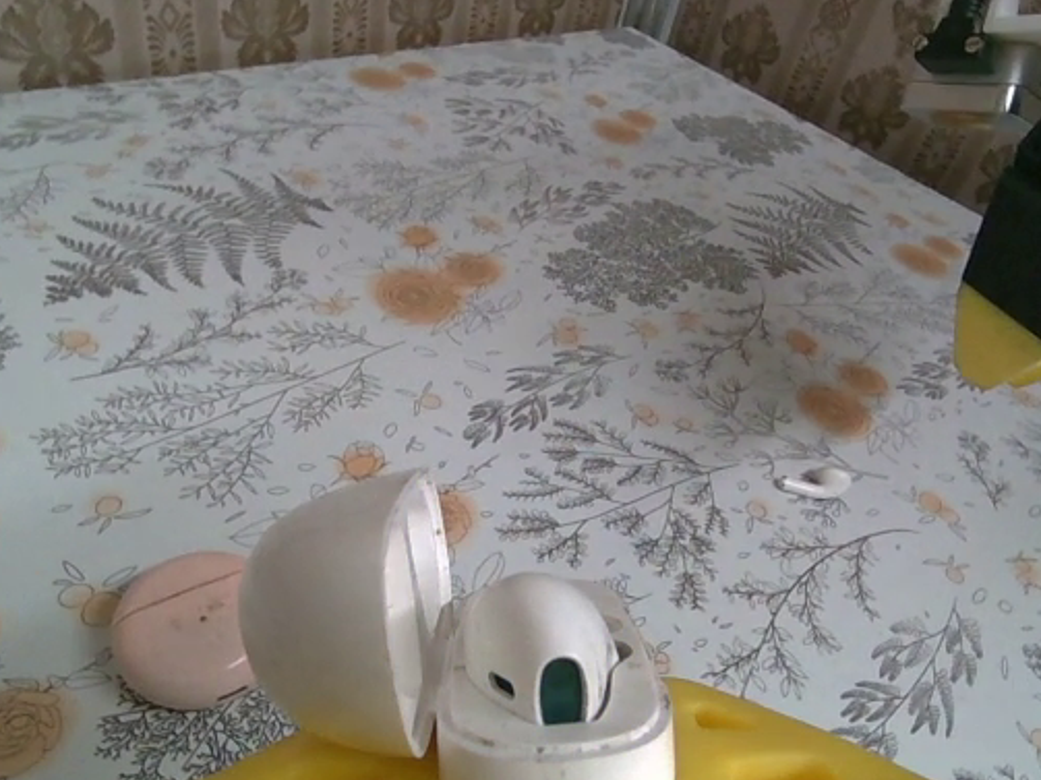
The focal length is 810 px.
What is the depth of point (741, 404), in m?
0.399
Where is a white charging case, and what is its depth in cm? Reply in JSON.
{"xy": [543, 758], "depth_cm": 5.9}
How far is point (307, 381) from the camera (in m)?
0.346
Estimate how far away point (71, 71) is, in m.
0.494
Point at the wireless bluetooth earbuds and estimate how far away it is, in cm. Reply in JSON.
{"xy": [543, 654], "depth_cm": 6.4}
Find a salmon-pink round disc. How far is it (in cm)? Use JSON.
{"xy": [179, 630], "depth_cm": 23.2}
